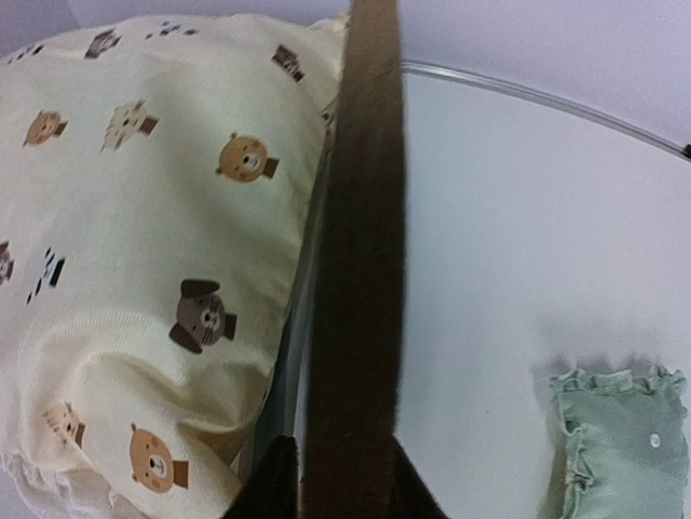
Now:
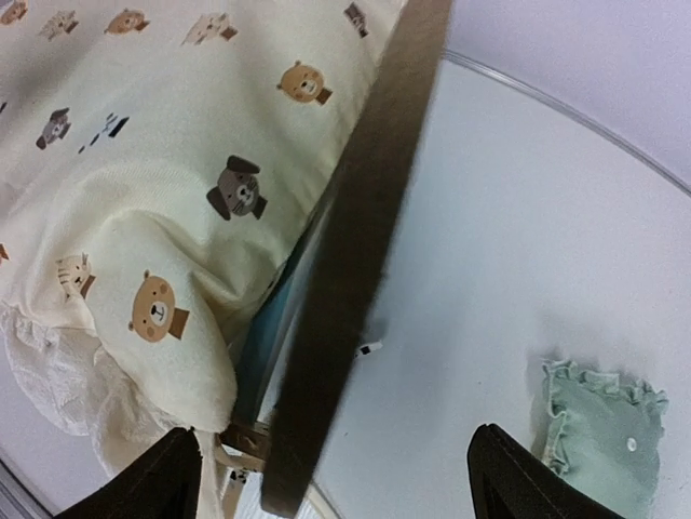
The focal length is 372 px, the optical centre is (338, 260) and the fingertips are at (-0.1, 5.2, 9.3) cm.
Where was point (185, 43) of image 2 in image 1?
[104, 149]
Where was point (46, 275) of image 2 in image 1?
[37, 429]
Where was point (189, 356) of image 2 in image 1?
[201, 500]
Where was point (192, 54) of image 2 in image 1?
[114, 163]
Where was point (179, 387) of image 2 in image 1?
out of view
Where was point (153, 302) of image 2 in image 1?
[149, 455]
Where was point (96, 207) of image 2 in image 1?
[62, 360]
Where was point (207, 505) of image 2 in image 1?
out of view
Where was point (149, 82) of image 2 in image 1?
[78, 205]
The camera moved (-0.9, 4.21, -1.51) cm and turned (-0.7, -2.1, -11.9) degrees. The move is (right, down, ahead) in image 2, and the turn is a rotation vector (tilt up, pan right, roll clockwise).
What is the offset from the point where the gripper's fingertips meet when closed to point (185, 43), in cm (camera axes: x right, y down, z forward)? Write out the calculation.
Same point in image 1: (104, 149)
Lens distortion: too large to triangulate
Depth by eye ≈ 16.9 cm
Right of the camera ≈ -8.4 cm
Down from the camera ≈ -11.9 cm
Offset = (right, down, depth) - fingertips = (-8.4, -11.9, 16.9) - (-0.1, 5.2, 9.3) = (-8.3, -17.1, 7.6) cm
Would closing now pinch that exact spot? no
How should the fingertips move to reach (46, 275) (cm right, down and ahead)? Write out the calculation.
Same point in image 1: (37, 429)
Lens distortion: too large to triangulate
Depth by eye ≈ 15.3 cm
Right of the camera ≈ -15.2 cm
Down from the camera ≈ 0.8 cm
Offset = (right, down, depth) - fingertips = (-15.2, 0.8, 15.3) - (-0.1, 5.2, 9.3) = (-15.1, -4.4, 6.0) cm
Would closing now pinch that exact spot? no
